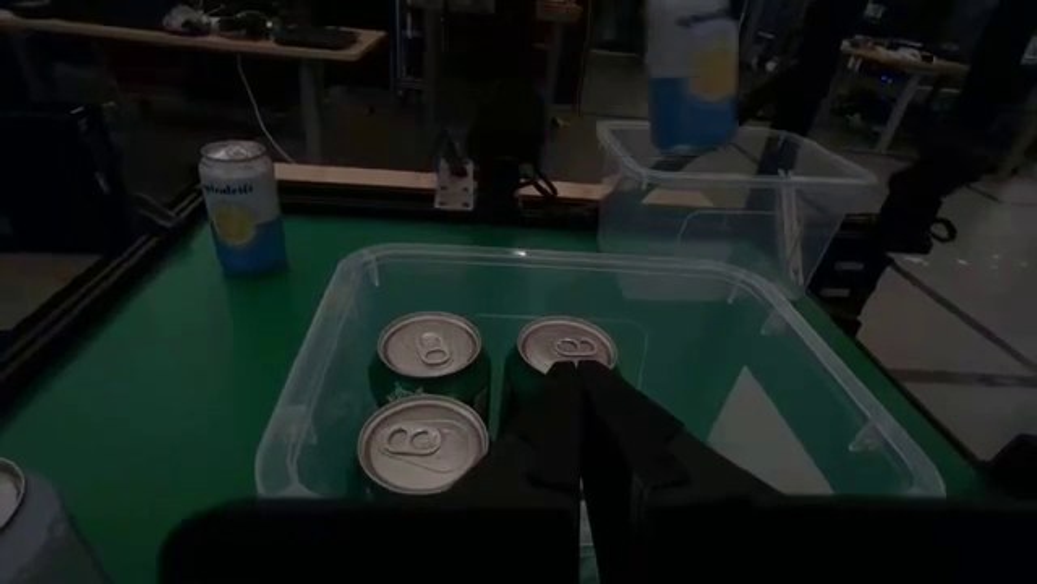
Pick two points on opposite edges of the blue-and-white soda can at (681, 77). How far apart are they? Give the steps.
Physical size ≈ 6.4 cm
Edge pixels: (650, 77), (736, 77)
Size in pixels = 736 − 650 = 86 px
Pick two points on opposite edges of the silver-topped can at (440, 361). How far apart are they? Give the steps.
Physical size ≈ 5.8 cm
Edge pixels: (376, 353), (490, 369)
Size in pixels = √((490 − 376)² + (369 − 353)²) = 115 px
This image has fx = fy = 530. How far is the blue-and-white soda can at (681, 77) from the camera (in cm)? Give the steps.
Distance = focal length × physical size ÷ size in pixels = 530 × 6.4 ÷ 86 = 39.4 cm
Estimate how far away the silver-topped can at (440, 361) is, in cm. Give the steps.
Distance = focal length × physical size ÷ size in pixels = 530 × 5.8 ÷ 115 = 26.7 cm
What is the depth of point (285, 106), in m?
2.563
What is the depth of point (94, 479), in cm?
32.7
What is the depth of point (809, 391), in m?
0.259
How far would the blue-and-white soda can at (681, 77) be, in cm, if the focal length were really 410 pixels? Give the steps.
Distance = focal length × physical size ÷ size in pixels = 410 × 6.4 ÷ 86 = 30.5 cm
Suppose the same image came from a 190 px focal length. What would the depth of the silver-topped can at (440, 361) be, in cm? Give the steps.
Distance = focal length × physical size ÷ size in pixels = 190 × 5.8 ÷ 115 = 9.6 cm
